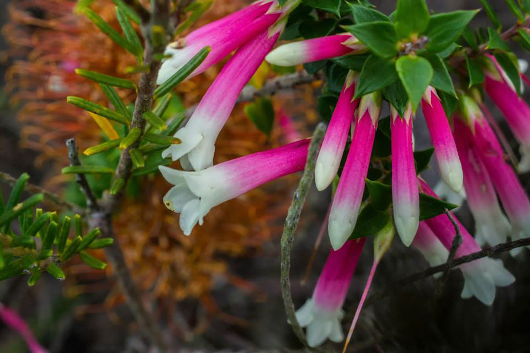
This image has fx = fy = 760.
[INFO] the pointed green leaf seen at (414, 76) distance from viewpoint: 10.4 centimeters
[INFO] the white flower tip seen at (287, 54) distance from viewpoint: 11.4 centimeters
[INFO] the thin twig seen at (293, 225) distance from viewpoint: 11.5 centimeters
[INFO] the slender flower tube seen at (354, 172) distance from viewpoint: 11.7 centimeters
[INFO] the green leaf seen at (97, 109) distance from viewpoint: 11.8 centimeters
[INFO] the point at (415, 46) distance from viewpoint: 10.9 centimeters
